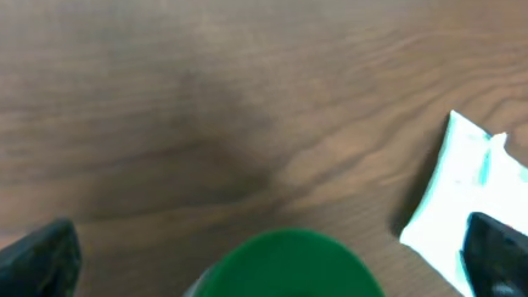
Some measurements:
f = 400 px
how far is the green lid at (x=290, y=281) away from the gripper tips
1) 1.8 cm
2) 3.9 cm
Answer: 2) 3.9 cm
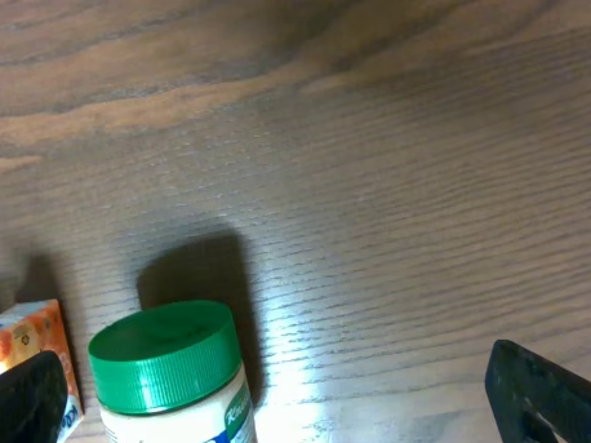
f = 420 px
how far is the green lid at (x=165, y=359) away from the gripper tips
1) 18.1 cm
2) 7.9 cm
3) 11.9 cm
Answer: 2) 7.9 cm
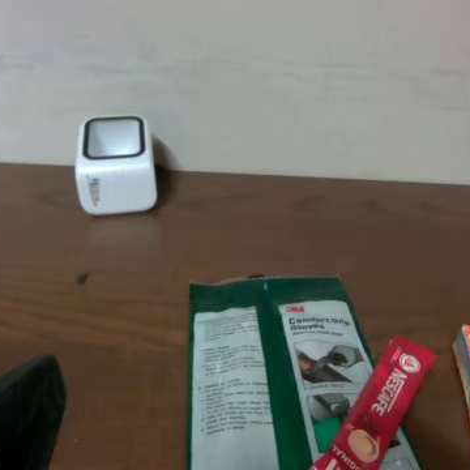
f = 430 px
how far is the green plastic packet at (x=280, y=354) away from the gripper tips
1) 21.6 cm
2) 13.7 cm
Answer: 1) 21.6 cm
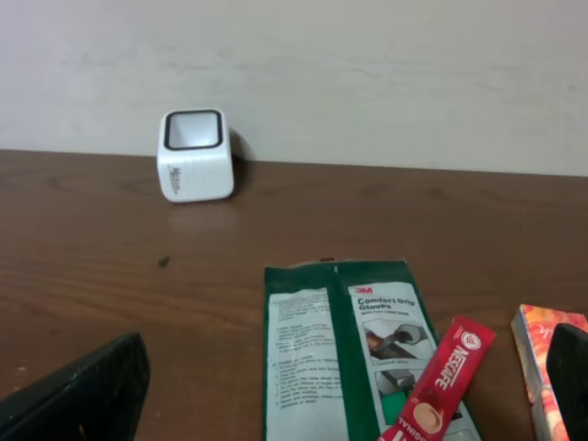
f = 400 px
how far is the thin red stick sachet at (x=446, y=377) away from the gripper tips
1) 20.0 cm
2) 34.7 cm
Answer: 1) 20.0 cm
